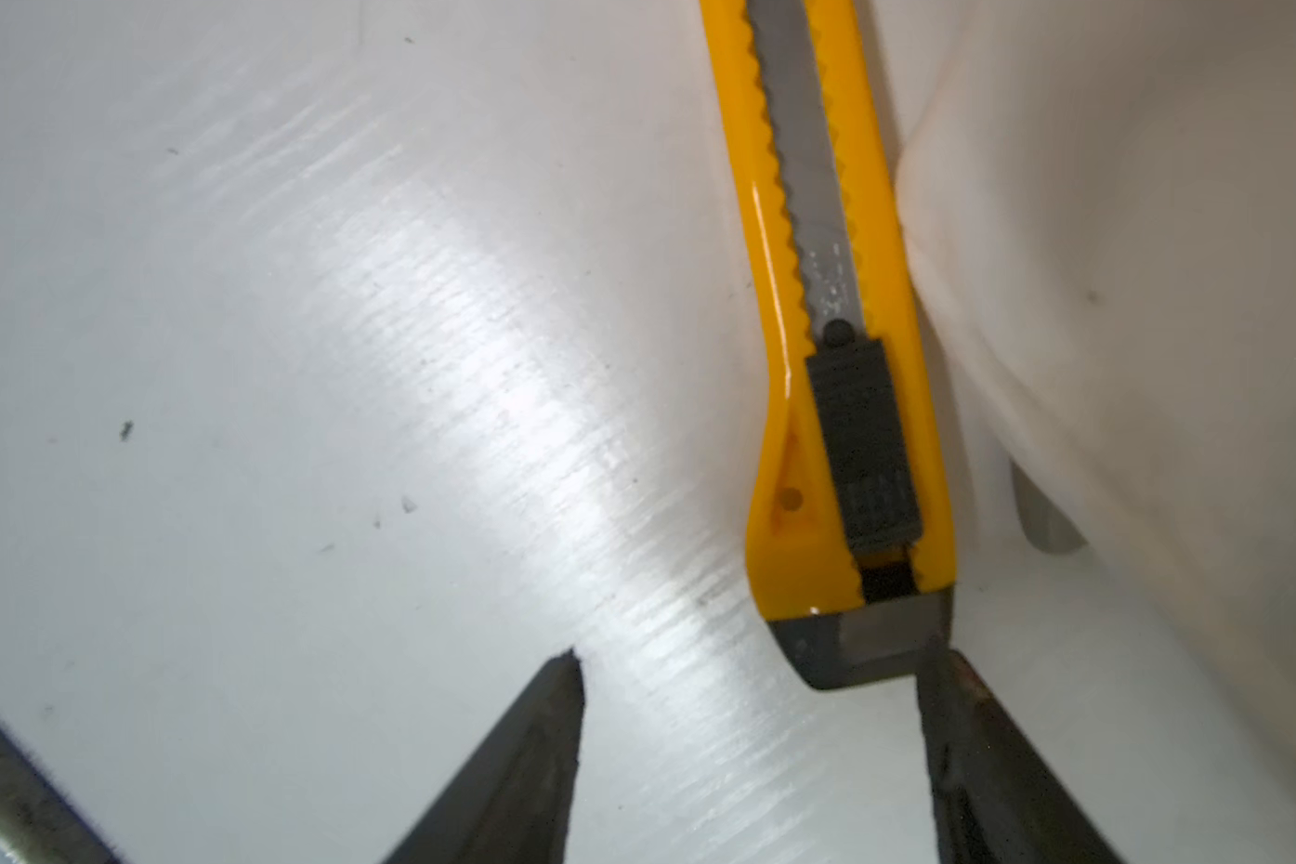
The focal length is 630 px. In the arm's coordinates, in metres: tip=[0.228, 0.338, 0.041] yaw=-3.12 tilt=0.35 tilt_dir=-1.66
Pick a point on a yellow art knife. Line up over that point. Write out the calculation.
Yellow art knife: pixel (841, 255)
Where the gripper would land: (738, 590)
Error right in the image ≈ 0.018 m
Error up in the image ≈ 0.062 m
Image right, in the arm's axes = (cos(yaw), sin(yaw)) = (cos(-3.12), sin(-3.12)) = (-1.000, -0.022)
Image up, in the arm's axes = (-sin(yaw), cos(yaw)) = (0.022, -1.000)
Move = error right × image right + error up × image up = 0.018 × (-1.000, -0.022) + 0.062 × (0.022, -1.000) = (-0.017, -0.062) m
Goal = tip + move = (0.228, 0.338) + (-0.017, -0.062) = (0.211, 0.276) m
Length of the move = √((-0.017)² + (-0.062)²) = 0.064 m
Lined up to begin with (within 0.02 m)? 0.064 ≥ 0.02, so no
